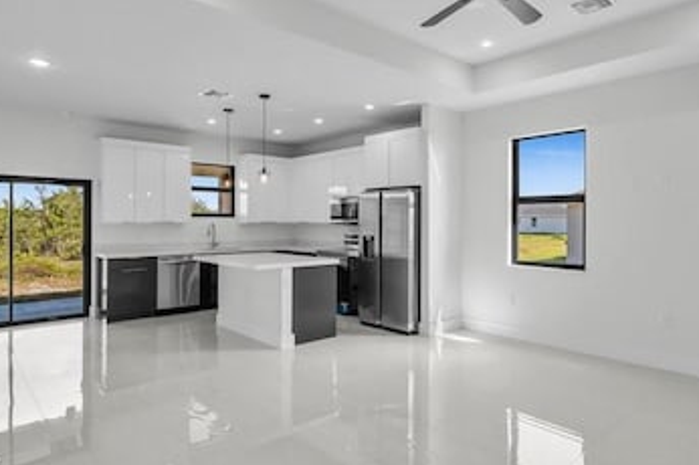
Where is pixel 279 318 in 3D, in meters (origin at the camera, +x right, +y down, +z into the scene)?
(-0.71, 0.89, 5.35)

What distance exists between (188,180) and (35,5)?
4269 millimetres

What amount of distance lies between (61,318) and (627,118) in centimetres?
695

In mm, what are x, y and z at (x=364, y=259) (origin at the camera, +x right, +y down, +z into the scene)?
(215, 340, 6530)

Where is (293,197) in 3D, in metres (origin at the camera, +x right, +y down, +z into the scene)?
(-0.90, -0.60, 8.44)

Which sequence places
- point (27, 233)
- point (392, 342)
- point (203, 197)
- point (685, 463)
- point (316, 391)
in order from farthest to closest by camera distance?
point (203, 197), point (27, 233), point (392, 342), point (316, 391), point (685, 463)

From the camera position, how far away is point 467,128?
6166 millimetres

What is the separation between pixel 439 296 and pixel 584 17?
337 cm

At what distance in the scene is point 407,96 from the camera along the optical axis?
5432 millimetres

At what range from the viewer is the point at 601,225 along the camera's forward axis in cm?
494

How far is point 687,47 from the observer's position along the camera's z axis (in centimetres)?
380

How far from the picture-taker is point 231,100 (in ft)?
18.8

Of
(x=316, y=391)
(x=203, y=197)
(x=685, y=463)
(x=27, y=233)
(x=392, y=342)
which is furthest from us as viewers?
(x=203, y=197)

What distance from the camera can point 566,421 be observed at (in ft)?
11.1

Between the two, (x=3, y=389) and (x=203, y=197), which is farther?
(x=203, y=197)

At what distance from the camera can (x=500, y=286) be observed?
5.86 metres

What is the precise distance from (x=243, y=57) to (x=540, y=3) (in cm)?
239

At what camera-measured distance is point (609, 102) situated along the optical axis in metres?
4.83

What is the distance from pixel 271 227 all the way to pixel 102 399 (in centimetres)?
521

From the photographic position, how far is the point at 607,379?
426 cm

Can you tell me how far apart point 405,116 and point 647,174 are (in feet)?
10.4

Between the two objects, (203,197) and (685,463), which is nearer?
(685,463)

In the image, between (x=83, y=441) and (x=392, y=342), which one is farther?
(x=392, y=342)
